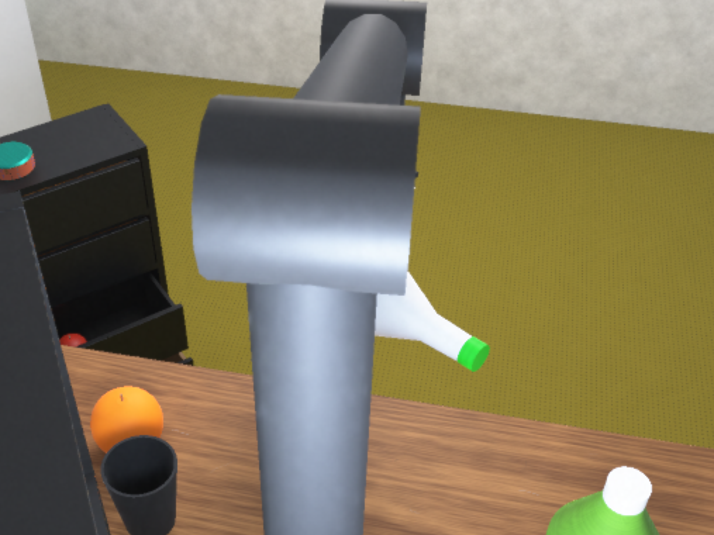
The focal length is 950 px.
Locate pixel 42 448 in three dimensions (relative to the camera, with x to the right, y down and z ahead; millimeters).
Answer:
(-141, 81, 416)

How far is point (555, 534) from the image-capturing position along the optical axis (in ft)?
2.380

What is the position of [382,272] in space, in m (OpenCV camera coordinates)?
(0.010, 0.002, 0.373)

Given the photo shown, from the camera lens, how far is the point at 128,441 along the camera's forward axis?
95.8 centimetres

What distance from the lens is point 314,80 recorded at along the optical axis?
0.504 m

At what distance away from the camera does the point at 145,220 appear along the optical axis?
6.262ft

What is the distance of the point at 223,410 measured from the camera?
111.5 centimetres

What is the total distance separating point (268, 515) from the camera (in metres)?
0.529

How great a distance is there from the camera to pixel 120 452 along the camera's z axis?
0.958 m

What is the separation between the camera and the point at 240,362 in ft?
7.901

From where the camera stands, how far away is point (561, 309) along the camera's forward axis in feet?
8.506

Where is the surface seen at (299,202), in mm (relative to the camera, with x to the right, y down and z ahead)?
(-22, -25, 360)
